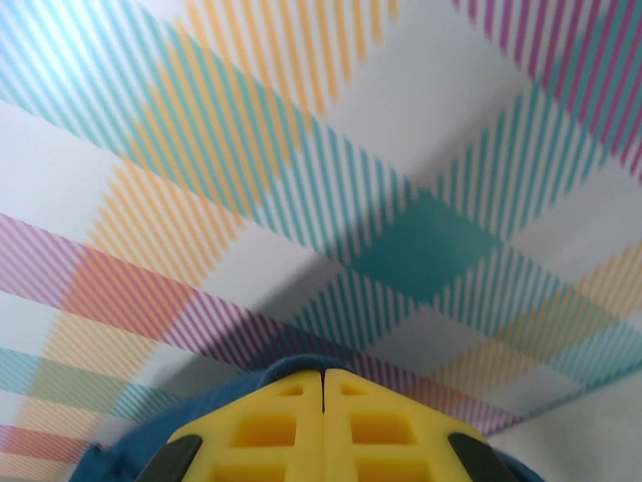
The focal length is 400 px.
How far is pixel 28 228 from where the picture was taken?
0.28 meters

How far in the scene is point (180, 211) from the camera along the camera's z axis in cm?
27.1

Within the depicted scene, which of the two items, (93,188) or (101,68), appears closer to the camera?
(101,68)

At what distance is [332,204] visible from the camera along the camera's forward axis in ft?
0.89

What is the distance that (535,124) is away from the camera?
0.784 ft

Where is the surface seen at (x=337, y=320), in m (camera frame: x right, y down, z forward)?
(0.019, 0.071, 0.358)

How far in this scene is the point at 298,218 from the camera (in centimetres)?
28.0

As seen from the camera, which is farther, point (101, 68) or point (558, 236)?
point (558, 236)

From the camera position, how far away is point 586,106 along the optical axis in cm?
23.3

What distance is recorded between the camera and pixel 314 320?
1.172 ft

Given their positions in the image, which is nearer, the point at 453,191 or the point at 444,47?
the point at 444,47

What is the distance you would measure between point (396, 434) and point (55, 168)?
0.860ft

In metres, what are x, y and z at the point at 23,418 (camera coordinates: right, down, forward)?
(-0.347, 0.208, 0.463)

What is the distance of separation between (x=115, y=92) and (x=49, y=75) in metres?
0.03

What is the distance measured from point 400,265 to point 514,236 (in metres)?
0.09

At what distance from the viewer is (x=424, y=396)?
0.46 metres

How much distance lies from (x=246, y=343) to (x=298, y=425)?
0.32 metres

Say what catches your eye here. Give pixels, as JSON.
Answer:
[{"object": "blue fabric", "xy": [266, 374]}]
